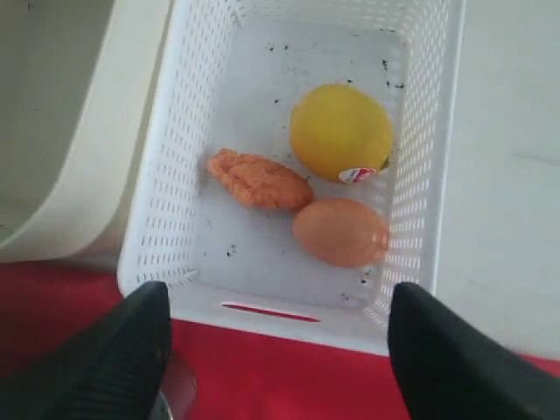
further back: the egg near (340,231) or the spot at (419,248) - The egg near (340,231).
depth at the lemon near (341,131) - 24.6 centimetres.
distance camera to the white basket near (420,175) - 22.8 centimetres.
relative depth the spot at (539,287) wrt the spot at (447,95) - 6.5 centimetres.
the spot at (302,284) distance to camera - 28.3 centimetres.
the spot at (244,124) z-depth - 30.5 centimetres.
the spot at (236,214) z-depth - 29.5 centimetres.
